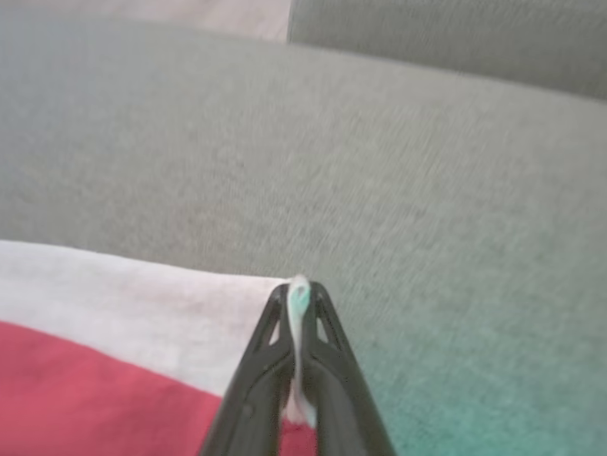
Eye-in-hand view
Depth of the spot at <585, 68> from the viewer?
0.268 metres
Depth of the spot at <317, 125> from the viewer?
0.172 metres
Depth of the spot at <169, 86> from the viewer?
0.215 metres
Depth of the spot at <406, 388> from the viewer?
0.099 metres
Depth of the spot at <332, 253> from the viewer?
0.132 metres
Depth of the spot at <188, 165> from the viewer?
0.174 metres
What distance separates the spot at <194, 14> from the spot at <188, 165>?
0.995 metres
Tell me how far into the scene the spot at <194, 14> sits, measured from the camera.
0.998 metres
